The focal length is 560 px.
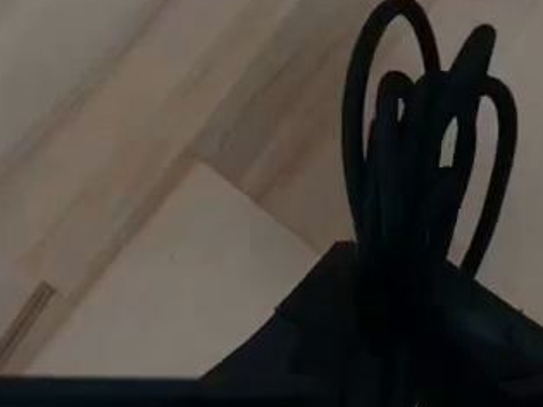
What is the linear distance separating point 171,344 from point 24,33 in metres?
0.087

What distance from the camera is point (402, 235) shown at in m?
0.090

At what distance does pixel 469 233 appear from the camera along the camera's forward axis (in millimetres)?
141

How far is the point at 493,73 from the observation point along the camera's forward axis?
0.133 meters

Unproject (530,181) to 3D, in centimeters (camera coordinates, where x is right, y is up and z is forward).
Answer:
(6.7, 0.5, 13.8)

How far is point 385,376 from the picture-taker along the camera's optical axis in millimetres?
86

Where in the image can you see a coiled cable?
(423, 123)

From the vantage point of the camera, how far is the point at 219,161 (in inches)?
5.65

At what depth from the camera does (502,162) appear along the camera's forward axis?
0.137 metres

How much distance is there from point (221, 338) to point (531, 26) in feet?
0.373

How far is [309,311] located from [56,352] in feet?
0.343

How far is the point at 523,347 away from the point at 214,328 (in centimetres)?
10.0

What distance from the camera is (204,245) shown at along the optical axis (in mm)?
148

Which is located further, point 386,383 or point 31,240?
point 31,240

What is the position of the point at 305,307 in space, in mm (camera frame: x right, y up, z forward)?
(5, -14, 78)

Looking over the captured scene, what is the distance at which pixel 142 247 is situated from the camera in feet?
0.490

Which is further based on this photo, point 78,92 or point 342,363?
point 78,92
